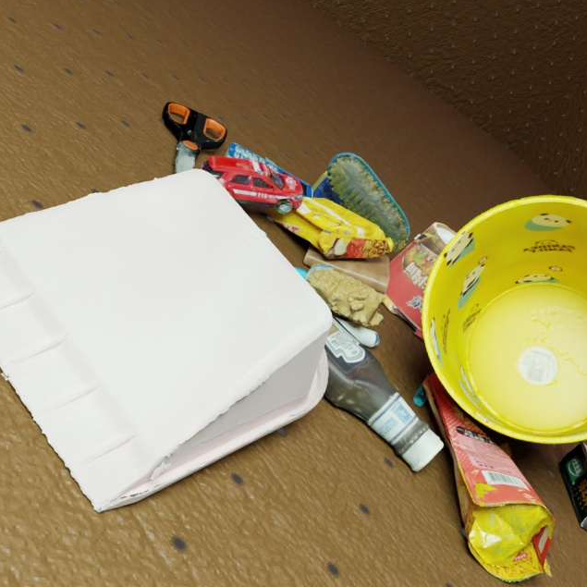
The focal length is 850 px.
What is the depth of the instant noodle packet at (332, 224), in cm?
99.6
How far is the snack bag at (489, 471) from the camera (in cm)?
78.8
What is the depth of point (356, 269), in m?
1.002
